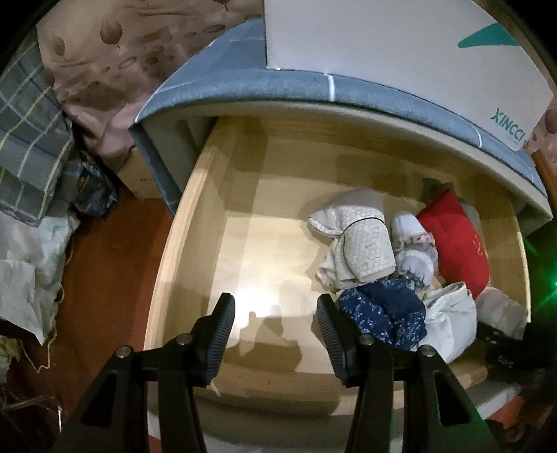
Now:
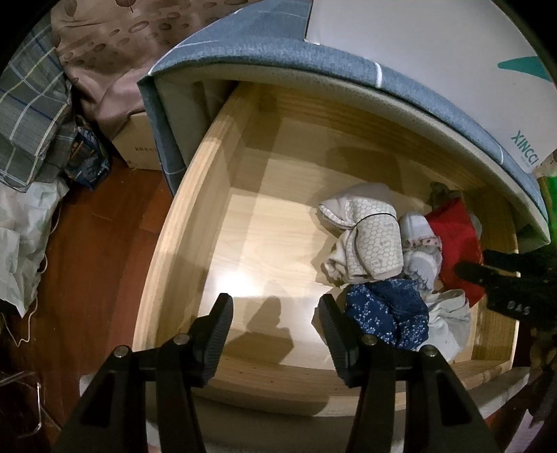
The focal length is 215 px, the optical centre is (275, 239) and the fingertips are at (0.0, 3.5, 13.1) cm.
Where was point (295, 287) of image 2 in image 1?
[292, 296]
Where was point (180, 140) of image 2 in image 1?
[174, 172]
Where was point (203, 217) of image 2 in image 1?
[199, 240]
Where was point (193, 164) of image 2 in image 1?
[185, 195]
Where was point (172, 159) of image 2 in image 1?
[170, 190]
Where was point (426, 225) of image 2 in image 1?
[416, 223]
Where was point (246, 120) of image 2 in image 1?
[232, 146]
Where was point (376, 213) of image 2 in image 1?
[361, 219]
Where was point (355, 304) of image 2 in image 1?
[346, 307]
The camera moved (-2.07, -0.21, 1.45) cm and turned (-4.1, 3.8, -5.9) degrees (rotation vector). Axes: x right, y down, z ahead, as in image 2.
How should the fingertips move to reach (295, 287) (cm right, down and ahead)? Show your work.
Match in image 1: (292, 296)
Lens distortion: small
Without the rotation = (292, 296) rotated by (4.1, -3.8, 5.9) degrees = (273, 280)
Shift in x = 273 - 295 = -22 px
Pixels from centre = 273 - 275 = -2 px
Depth = (focal length * move right - pixels from centre * move ahead) / shift = (215 * (-2.07) - (-2) * 1.45) / (-22) = (-445.05 - (-2.9)) / (-22) = -442.15 / (-22) = 20.1 cm
Right of the camera = (x - centre x) * depth / focal length = (295 - 275) * 20.1 / 215 = 1.9 cm
Down from the camera = (y - centre y) * depth / focal length = (287 - 239) * 20.1 / 215 = 4.5 cm
From the fingertips = (right, down, depth) - fingertips = (1.9, 4.5, 20.1) - (0.0, 3.5, 13.1) = (1.9, 1.0, 7.0) cm
Is that point where the fingertips would close? no
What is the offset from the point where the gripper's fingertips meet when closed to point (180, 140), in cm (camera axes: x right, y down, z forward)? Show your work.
Match in image 1: (174, 172)
Lens distortion: large, but it mostly cancels out here
Without the rotation = (174, 172) rotated by (4.1, -3.8, 5.9) degrees = (162, 141)
Shift in x = 162 - 180 = -18 px
Pixels from centre = 162 - 275 = -113 px
Depth = (focal length * move right - pixels from centre * move ahead) / shift = (215 * (-2.07) - (-113) * 1.45) / (-18) = (-445.05 - (-163.85)) / (-18) = -281.2 / (-18) = 15.6 cm
Right of the camera ~ -8.1 cm
Down from the camera ~ -8.5 cm
From the fingertips = (right, down, depth) - fingertips = (-8.1, -8.5, 15.6) - (0.0, 3.5, 13.1) = (-8.1, -12.0, 2.5) cm
Is that point where the fingertips would close? no
